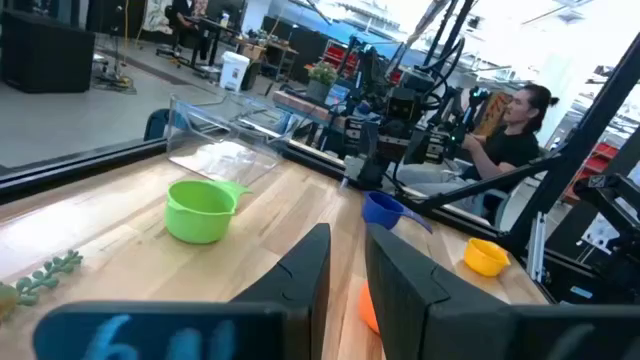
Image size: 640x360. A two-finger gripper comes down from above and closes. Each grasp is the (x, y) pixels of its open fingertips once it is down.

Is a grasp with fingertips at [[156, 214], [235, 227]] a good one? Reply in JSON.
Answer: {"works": true}

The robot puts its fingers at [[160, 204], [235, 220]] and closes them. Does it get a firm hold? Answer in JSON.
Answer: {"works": true}

